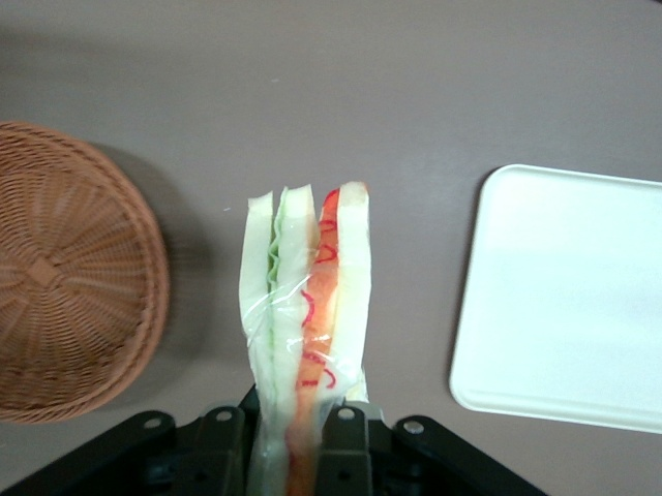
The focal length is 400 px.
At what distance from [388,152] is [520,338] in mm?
245

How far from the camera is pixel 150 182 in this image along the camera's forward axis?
0.422 meters

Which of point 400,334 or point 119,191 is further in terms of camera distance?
point 400,334

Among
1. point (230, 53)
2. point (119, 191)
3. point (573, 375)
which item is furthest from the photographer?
point (573, 375)

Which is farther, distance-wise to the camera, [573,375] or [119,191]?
[573,375]

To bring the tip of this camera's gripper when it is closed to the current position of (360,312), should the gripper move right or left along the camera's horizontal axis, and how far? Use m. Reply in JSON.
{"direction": "right", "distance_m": 0.021}

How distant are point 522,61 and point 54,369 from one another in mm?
591

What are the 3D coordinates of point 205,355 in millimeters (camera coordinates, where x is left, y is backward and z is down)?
(142, -443, 114)

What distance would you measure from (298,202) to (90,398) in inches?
14.30

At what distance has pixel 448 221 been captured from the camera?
422 millimetres

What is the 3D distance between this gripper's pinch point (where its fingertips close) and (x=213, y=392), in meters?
0.327

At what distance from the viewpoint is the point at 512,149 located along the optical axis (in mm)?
411

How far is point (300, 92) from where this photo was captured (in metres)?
0.409

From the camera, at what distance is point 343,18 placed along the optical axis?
1.313ft

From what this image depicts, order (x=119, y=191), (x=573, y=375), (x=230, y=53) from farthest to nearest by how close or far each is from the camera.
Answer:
(x=573, y=375) → (x=230, y=53) → (x=119, y=191)

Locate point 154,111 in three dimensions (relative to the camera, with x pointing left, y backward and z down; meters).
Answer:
(0.186, -0.414, -0.148)

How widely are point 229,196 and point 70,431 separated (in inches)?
12.90

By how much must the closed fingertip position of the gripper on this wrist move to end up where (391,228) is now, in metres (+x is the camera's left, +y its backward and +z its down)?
(-0.073, -0.261, -0.078)

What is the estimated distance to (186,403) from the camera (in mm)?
450

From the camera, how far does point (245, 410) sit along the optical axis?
12.0 cm

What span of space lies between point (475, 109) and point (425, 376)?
0.289 meters

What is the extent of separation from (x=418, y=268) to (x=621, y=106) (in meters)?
0.261

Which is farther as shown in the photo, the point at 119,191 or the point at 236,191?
the point at 236,191

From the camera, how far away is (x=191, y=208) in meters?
0.424

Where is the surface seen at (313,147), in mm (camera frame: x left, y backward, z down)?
(21, -416, -110)

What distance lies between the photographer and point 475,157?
0.413 metres

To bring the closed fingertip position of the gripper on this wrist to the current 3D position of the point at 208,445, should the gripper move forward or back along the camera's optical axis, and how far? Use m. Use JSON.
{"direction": "back", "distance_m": 0.066}
